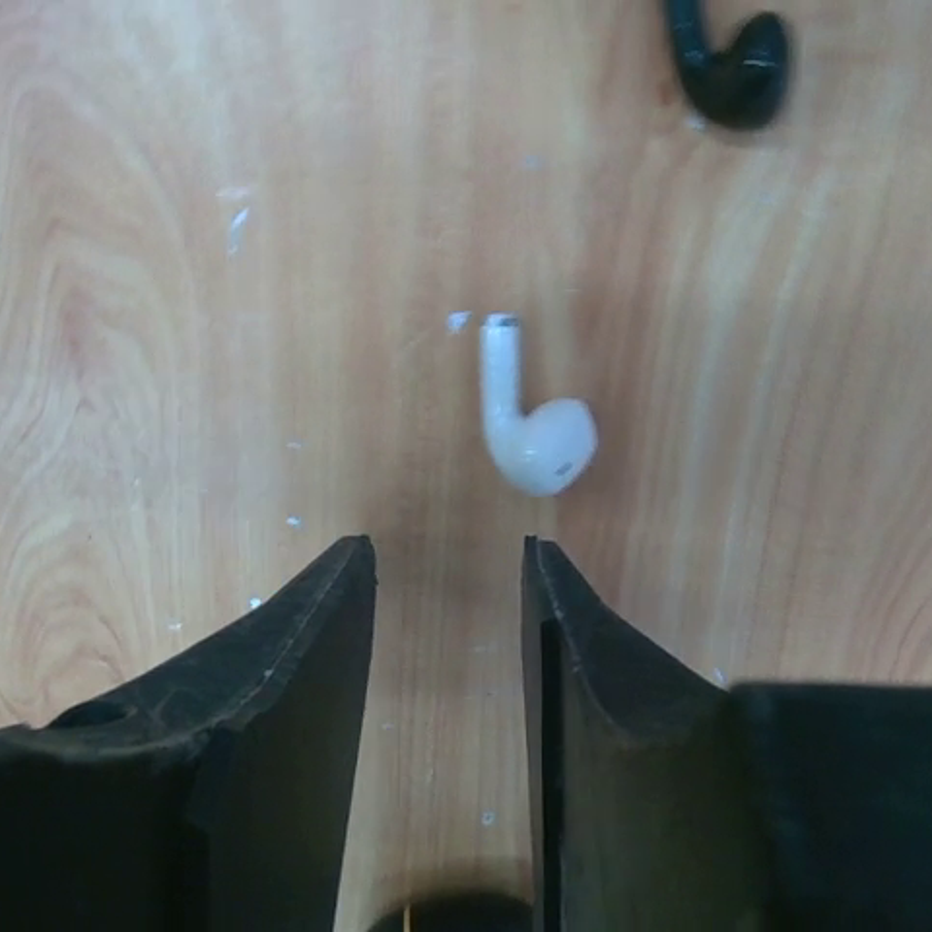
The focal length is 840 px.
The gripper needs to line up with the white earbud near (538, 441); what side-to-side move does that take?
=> It comes to 1.8 cm right.
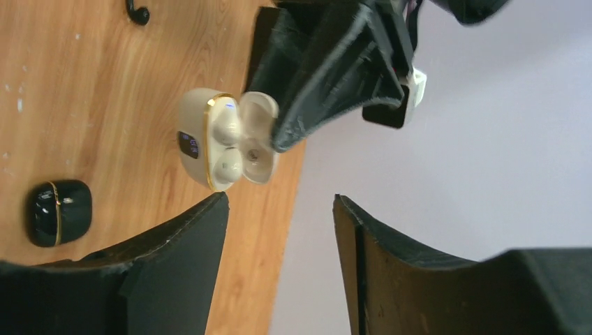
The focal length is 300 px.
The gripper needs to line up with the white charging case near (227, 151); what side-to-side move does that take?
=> It comes to 2.8 cm left.
